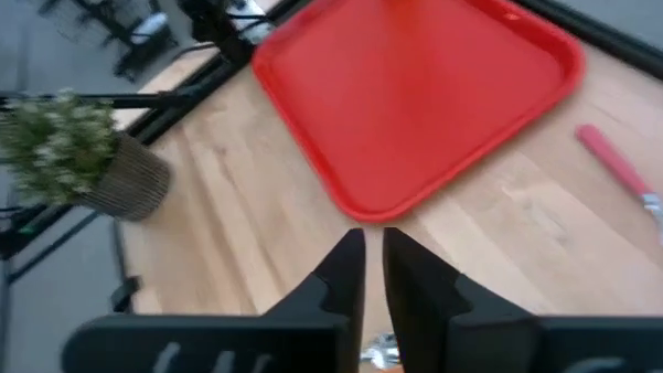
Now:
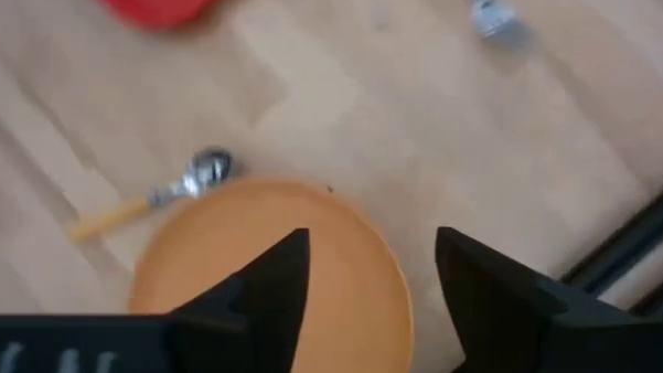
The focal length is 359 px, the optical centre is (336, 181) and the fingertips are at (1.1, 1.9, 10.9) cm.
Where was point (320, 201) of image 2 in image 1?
out of view
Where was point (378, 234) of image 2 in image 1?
out of view
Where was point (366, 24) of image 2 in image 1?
[548, 238]
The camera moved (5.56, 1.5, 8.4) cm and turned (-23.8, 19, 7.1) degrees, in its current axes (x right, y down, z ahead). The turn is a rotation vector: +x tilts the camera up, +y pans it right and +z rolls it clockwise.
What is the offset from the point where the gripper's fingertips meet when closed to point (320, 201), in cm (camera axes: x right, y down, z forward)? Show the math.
Same point in image 1: out of view, so can't triangulate
Estimated depth ≈ 31.6 cm
Right of the camera = (x - centre x) * depth / focal length = (320 - 336) * 31.6 / 359 = -1.4 cm
Down from the camera = (y - centre y) * depth / focal length = (201 - 181) * 31.6 / 359 = 1.8 cm
From the fingertips = (right, down, depth) - fingertips = (-1.4, 1.8, 31.6) - (1.1, 1.9, 10.9) = (-2.5, -0.1, 20.7) cm
Would closing now pinch that exact spot? no
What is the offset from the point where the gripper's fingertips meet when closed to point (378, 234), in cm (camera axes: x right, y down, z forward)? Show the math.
Same point in image 1: out of view, so can't triangulate
Estimated depth ≈ 29.9 cm
Right of the camera = (x - centre x) * depth / focal length = (378 - 336) * 29.9 / 359 = 3.5 cm
Down from the camera = (y - centre y) * depth / focal length = (234 - 181) * 29.9 / 359 = 4.4 cm
From the fingertips = (right, down, depth) - fingertips = (3.5, 4.4, 29.9) - (1.1, 1.9, 10.9) = (2.4, 2.5, 19.0) cm
Would closing now pinch that exact spot? no
